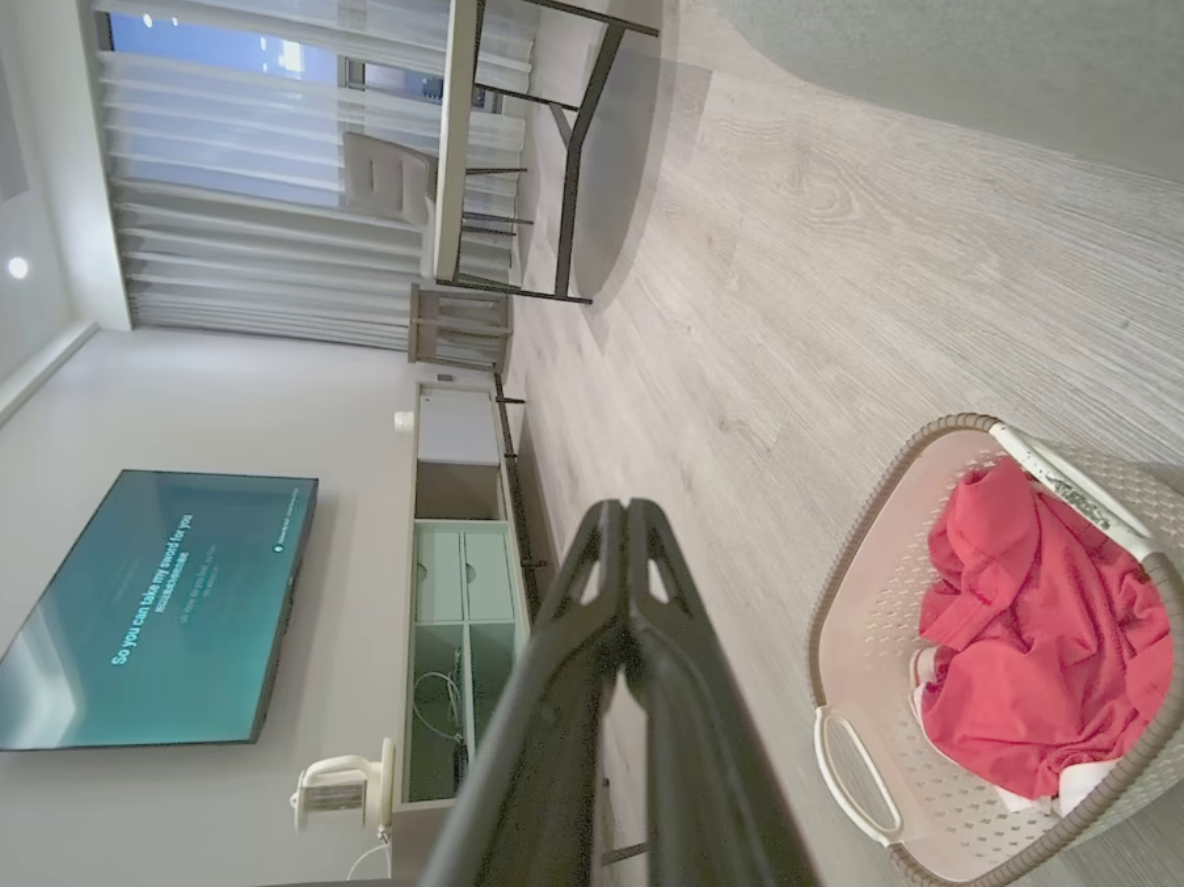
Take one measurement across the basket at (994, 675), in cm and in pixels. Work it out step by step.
Actual size: about 30.2 cm
Endpoints: (862, 830), (1160, 483)
Size in the image = sqrt((1160 - 862)^2 + (830 - 483)^2) = 457 px
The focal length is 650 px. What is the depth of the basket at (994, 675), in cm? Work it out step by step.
Depth = focal length * actual size / size in the image = 650 * 30.2 / 457 = 43.0 cm
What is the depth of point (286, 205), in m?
3.841
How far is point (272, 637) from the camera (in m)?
2.249
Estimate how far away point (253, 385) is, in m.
3.682
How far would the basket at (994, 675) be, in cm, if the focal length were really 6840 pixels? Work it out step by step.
Depth = focal length * actual size / size in the image = 6840 * 30.2 / 457 = 452.0 cm
